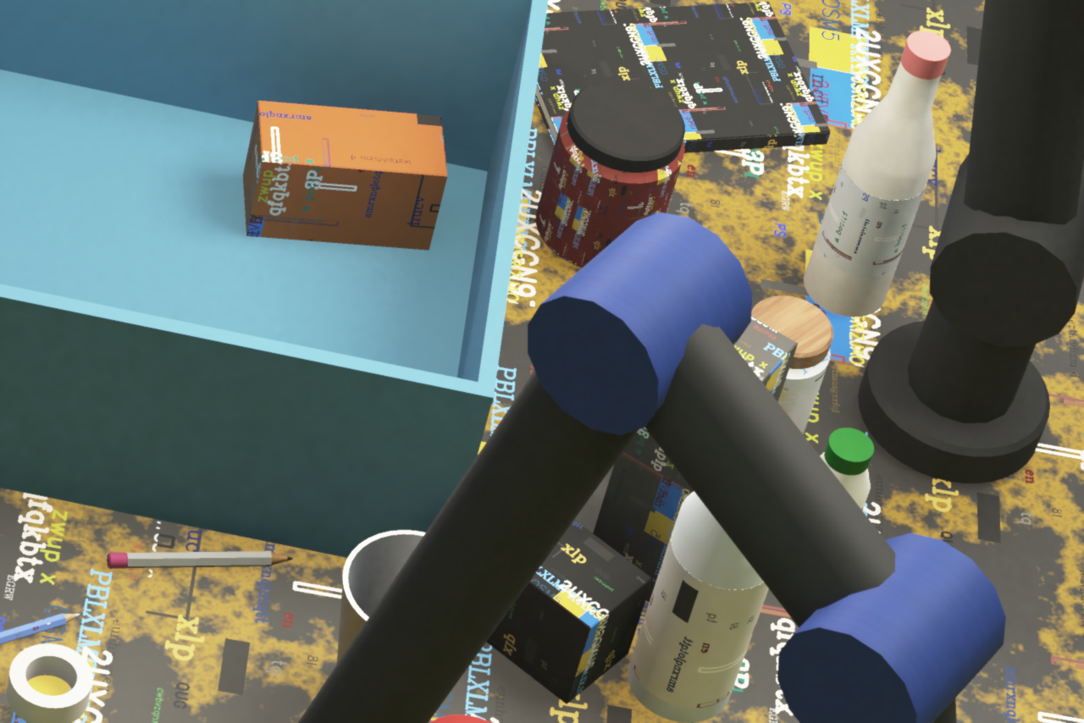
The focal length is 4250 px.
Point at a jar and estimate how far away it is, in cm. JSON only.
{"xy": [609, 168], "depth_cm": 291.2}
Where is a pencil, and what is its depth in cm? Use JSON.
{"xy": [194, 560], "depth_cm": 270.9}
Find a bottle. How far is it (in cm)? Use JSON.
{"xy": [695, 620], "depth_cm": 263.9}
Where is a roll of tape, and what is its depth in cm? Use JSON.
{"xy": [52, 665], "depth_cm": 262.4}
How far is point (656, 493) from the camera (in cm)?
271.1
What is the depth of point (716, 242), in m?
2.05
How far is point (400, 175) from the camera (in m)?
2.90
